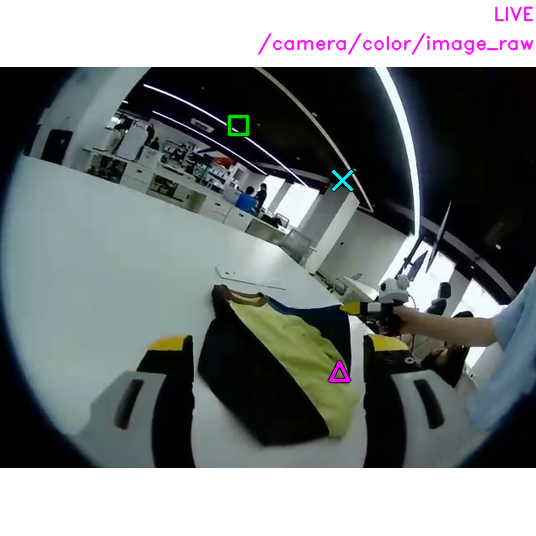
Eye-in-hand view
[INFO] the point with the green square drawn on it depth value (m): 3.6
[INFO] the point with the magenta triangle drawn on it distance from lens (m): 0.3
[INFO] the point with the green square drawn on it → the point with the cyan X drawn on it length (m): 3.2
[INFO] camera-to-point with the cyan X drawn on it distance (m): 3.9
